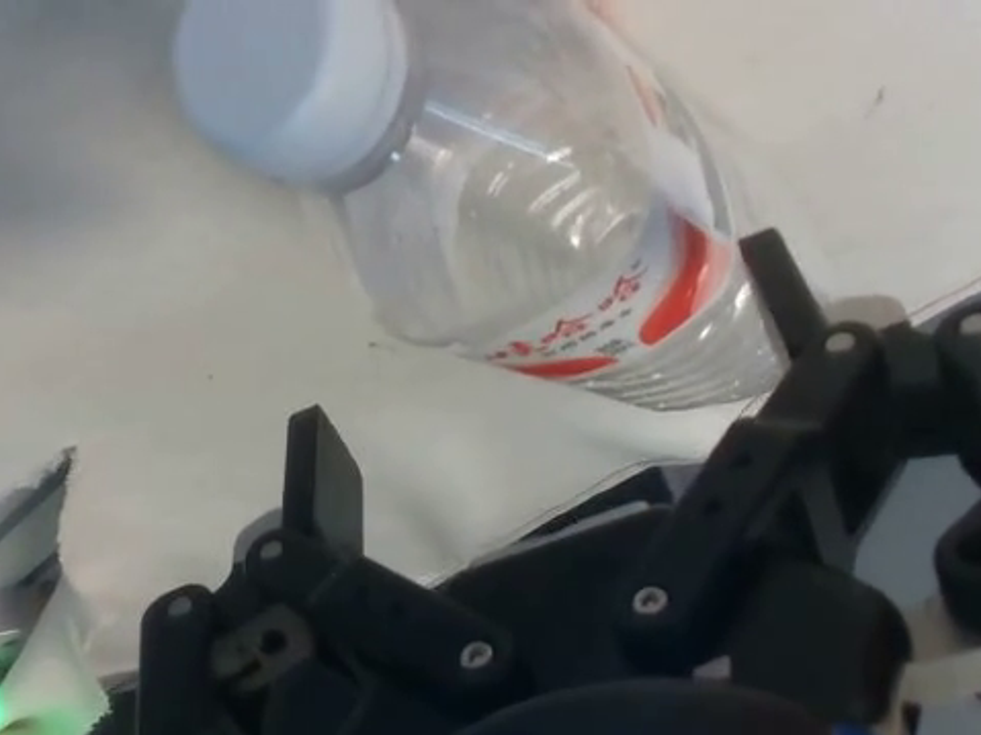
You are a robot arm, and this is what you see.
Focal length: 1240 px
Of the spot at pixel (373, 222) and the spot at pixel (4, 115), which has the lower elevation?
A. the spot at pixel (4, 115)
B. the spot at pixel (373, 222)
A
